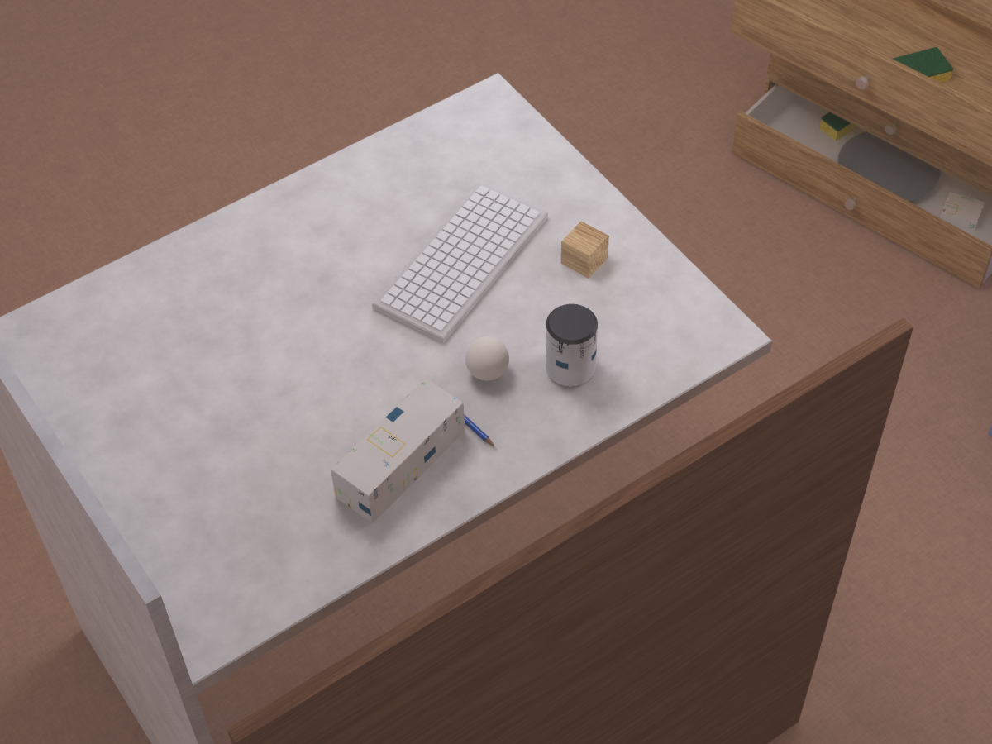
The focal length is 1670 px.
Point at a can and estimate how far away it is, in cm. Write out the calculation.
Position in the image: (571, 345)
Edge pixels: (571, 304), (571, 386)
Span in pixels = 386 - 304 = 82 px
Real span ~ 12.4 cm
Distance = focal length * real span / span in pixels = 1670 * 12.4 / 82 = 252.5 cm
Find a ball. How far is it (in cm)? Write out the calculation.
Position in the image: (487, 358)
Edge pixels: (465, 358), (508, 358)
Span in pixels = 508 - 465 = 43 px
Real span ~ 6.2 cm
Distance = focal length * real span / span in pixels = 1670 * 6.2 / 43 = 240.8 cm
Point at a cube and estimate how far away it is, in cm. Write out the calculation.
Position in the image: (584, 249)
Edge pixels: (573, 270), (595, 229)
Span in pixels = sqrt((595 - 573)**2 + (270 - 229)**2) = 47 px
Real span ~ 7.1 cm
Distance = focal length * real span / span in pixels = 1670 * 7.1 / 47 = 252.3 cm
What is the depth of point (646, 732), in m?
2.647
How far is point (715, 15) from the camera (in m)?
4.324
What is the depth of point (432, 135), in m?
2.770
